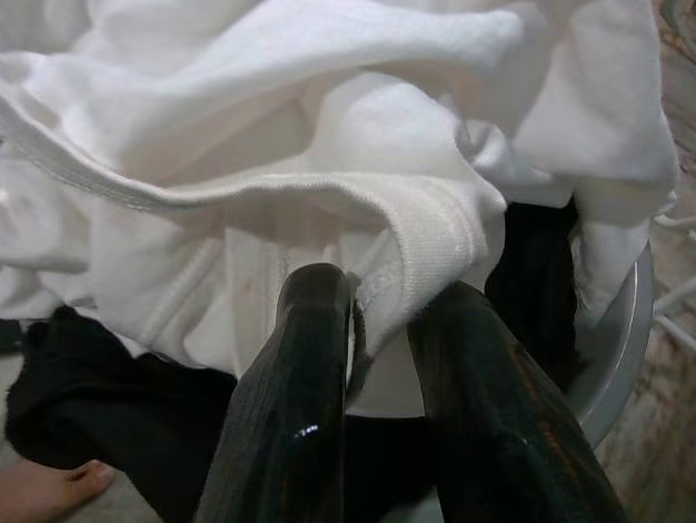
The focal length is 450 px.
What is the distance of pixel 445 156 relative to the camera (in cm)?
9.6

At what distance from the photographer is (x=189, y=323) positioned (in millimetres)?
143

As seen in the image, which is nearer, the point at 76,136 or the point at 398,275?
the point at 398,275

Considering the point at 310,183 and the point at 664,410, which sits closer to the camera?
the point at 310,183

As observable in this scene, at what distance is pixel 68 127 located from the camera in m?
0.121

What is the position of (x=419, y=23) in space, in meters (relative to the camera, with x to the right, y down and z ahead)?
(0.016, -0.055, 0.102)

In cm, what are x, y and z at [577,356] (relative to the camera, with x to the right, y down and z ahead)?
(12.4, 5.2, 23.9)

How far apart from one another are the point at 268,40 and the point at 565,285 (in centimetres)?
18.5

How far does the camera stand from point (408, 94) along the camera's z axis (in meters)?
0.103

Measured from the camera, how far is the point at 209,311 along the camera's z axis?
14.2 cm

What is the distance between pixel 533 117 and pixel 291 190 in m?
0.098

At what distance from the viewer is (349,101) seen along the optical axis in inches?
4.21

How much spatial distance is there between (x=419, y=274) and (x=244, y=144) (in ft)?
0.241

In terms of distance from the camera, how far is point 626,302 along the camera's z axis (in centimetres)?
23.5

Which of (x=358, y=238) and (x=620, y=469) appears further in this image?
(x=620, y=469)

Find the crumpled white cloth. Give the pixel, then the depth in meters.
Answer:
(326,140), 0.114 meters

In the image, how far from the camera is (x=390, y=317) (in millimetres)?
75

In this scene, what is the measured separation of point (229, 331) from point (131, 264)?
0.036 meters
